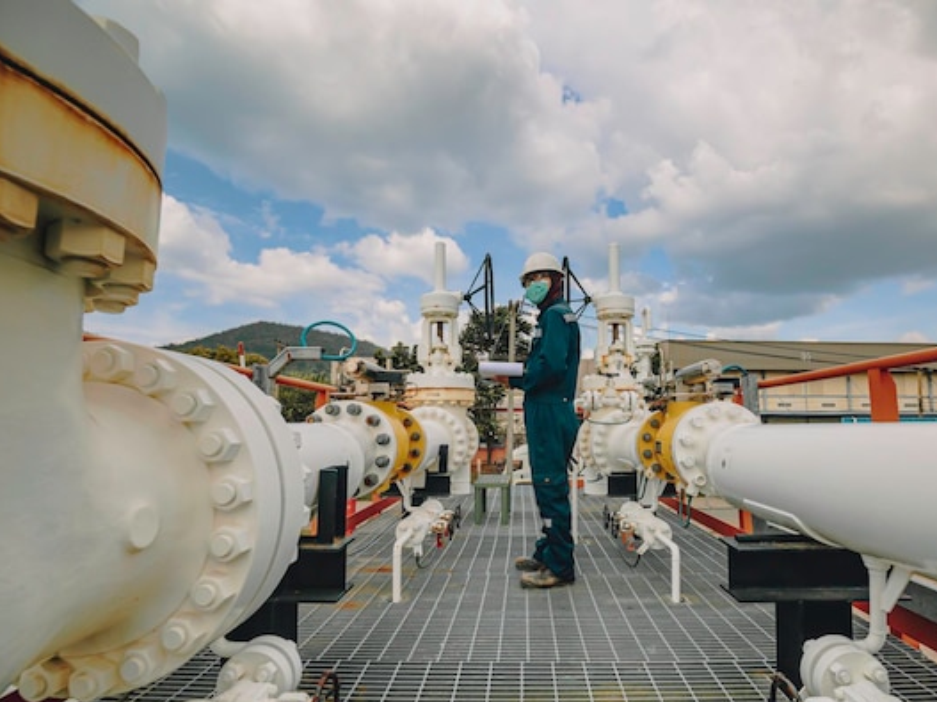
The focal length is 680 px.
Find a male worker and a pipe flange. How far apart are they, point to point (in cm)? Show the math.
Male worker: pixel (550, 420), depth ≈ 400.3 cm
Pipe flange: pixel (233, 516), depth ≈ 146.5 cm
Offset across the image ≈ 77.7 cm
Depth offset = 400.3 - 146.5 = 253.8 cm
Distance = √(offset across the image² + depth offset²) = √(77.7² + 253.8²) = 265.4 cm
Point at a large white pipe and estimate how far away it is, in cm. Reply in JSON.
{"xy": [880, 489], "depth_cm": 156.4}
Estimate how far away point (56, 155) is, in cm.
109.6
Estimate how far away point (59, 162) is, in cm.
110.0
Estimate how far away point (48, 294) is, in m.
1.208
